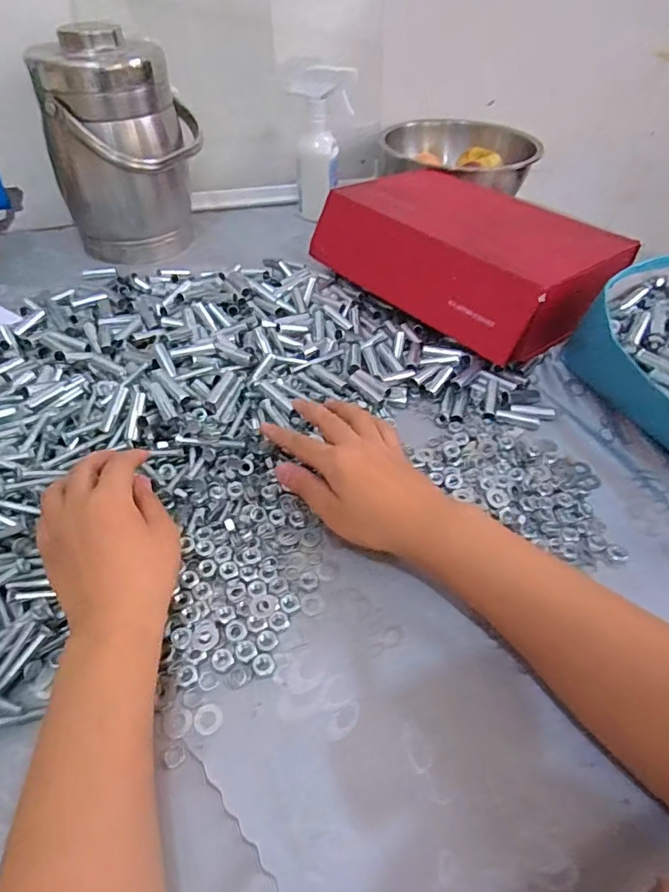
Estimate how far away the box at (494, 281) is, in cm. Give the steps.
Opposite edges: (319, 216), (586, 310)
Actual span ≈ 31.8 cm
Span in pixels = √((586 − 319)² + (310 − 216)²) = 283 px
Focal length ≈ 540 px
Distance from the camera = focal length × actual span ÷ span in pixels = 540 × 31.8 ÷ 283 = 60.7 cm
